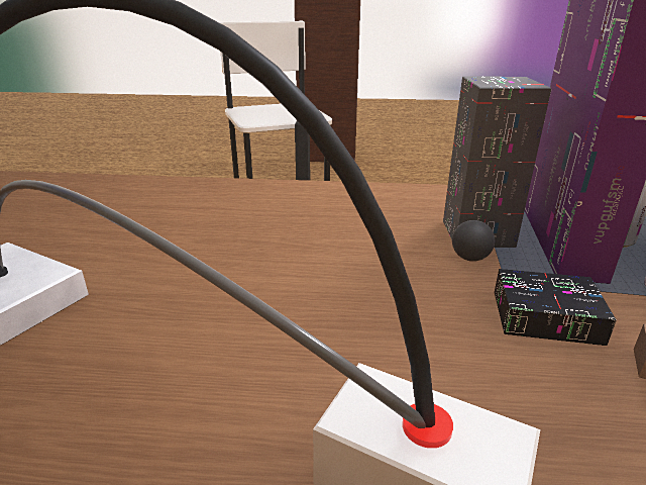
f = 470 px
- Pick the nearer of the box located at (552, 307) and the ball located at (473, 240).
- the box
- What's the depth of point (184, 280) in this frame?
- approx. 523 mm
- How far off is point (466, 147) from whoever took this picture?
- approx. 544 mm
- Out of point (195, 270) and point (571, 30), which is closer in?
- point (195, 270)
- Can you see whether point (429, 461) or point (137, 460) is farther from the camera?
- point (137, 460)
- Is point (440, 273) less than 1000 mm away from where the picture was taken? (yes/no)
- yes
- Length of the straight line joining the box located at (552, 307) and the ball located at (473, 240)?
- approx. 127 mm
